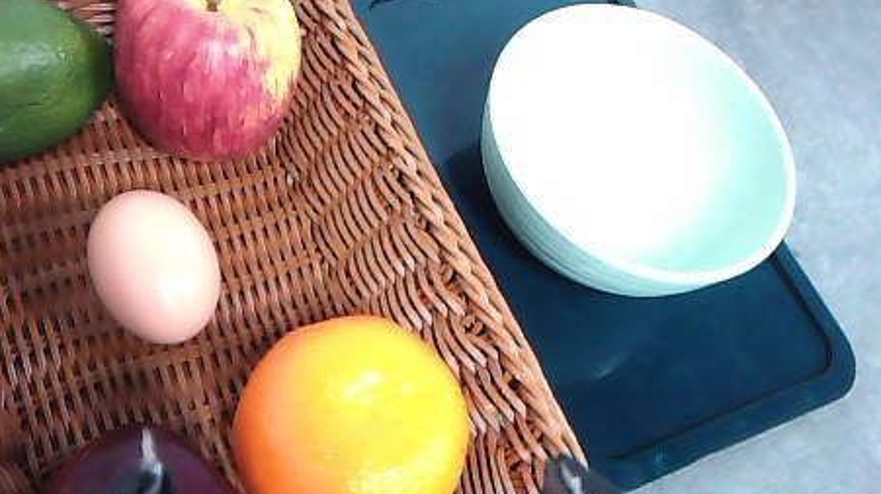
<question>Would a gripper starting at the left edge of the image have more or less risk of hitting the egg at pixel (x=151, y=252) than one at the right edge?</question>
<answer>more</answer>
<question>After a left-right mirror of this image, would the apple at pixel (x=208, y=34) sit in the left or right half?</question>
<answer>right</answer>
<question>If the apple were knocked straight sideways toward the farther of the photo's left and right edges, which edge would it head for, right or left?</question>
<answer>right</answer>
